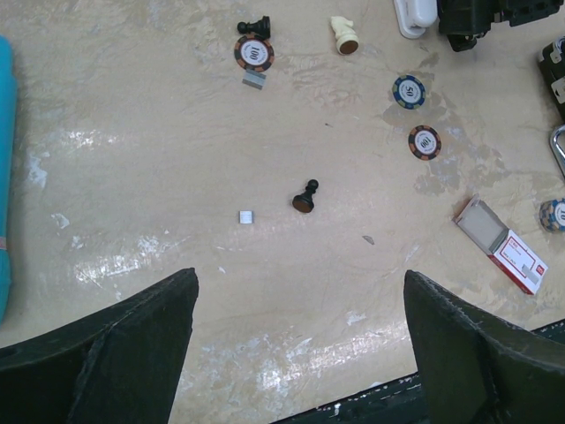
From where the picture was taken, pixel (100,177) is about 13.5 inches away.
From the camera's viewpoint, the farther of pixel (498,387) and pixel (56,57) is pixel (56,57).
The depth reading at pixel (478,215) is 15.9 inches.
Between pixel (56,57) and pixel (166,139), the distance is 4.5 inches.
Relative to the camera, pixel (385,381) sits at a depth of 14.2 inches.
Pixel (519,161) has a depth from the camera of 16.9 inches.
